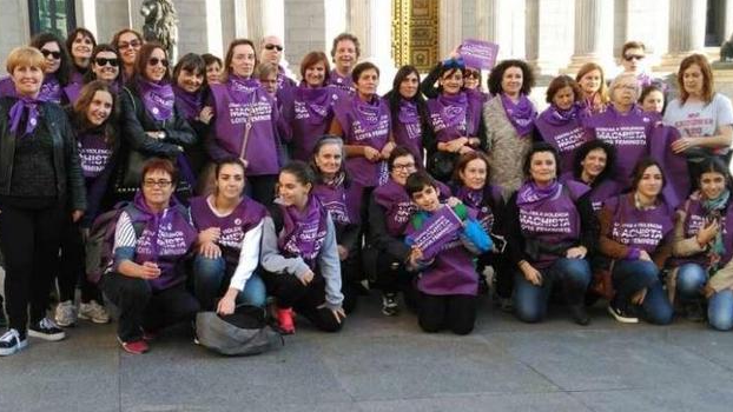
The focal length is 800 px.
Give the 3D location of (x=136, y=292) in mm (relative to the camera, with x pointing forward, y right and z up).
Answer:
(5078, -1476, -556)

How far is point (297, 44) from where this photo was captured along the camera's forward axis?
22.9 m

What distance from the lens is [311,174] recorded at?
18.6ft

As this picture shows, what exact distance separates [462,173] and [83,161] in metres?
2.86

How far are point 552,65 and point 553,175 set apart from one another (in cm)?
1849

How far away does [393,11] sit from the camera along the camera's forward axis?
23.5 m

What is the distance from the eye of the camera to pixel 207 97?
6.27 m

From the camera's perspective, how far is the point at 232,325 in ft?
16.8

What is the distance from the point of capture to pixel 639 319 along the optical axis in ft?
20.4

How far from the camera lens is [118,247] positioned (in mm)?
5187

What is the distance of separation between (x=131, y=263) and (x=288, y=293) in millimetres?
1114

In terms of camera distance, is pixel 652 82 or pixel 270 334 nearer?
pixel 270 334

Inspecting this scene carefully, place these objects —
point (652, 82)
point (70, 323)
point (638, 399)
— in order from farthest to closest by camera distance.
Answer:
point (652, 82), point (70, 323), point (638, 399)

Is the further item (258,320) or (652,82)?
(652,82)

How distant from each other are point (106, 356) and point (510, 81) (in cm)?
393

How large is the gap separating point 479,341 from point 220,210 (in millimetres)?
2011

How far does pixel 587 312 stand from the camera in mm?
6273

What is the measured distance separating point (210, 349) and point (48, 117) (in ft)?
6.02

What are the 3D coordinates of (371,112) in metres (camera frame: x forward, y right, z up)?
(6.64, 0.04, 0.78)

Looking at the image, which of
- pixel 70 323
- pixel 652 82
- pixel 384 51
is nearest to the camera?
pixel 70 323

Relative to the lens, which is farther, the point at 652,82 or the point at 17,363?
the point at 652,82

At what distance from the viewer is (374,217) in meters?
6.26

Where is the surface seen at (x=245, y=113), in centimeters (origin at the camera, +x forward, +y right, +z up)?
(624, -95, 73)
